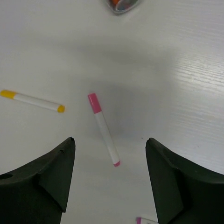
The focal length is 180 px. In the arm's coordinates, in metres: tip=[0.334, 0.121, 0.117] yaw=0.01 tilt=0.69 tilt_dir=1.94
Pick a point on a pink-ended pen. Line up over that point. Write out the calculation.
Pink-ended pen: at (103, 128)
Going straight down, the gripper lands at: (135, 110)
Error right in the image ≈ -0.049 m
Error up in the image ≈ -0.031 m
Image right, in the arm's axes = (cos(yaw), sin(yaw)) = (cos(0.01), sin(0.01)) = (1.000, 0.010)
Image up, in the arm's axes = (-sin(yaw), cos(yaw)) = (-0.010, 1.000)
Move = error right × image right + error up × image up = -0.049 × (1.000, 0.010) + (-0.031) × (-0.010, 1.000) = (-0.049, -0.031) m
New position = tip + move = (0.334, 0.121) + (-0.049, -0.031) = (0.285, 0.090) m
Length of the move = √((-0.049)² + (-0.031)²) = 0.058 m
Lined up before the move (within 0.02 m)? 0.058 ≥ 0.02, so no
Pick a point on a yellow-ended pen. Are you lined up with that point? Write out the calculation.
Yellow-ended pen: at (31, 100)
Going straight down, the gripper lands at: (135, 110)
Error right in the image ≈ -0.178 m
Error up in the image ≈ 0.009 m
Image right, in the arm's axes = (cos(yaw), sin(yaw)) = (cos(0.01), sin(0.01)) = (1.000, 0.010)
Image up, in the arm's axes = (-sin(yaw), cos(yaw)) = (-0.010, 1.000)
Move = error right × image right + error up × image up = -0.178 × (1.000, 0.010) + 0.009 × (-0.010, 1.000) = (-0.178, 0.007) m
New position = tip + move = (0.334, 0.121) + (-0.178, 0.007) = (0.156, 0.128) m
Length of the move = √((-0.178)² + 0.007²) = 0.178 m
Lined up (within 0.02 m)? 0.178 ≥ 0.02, so no
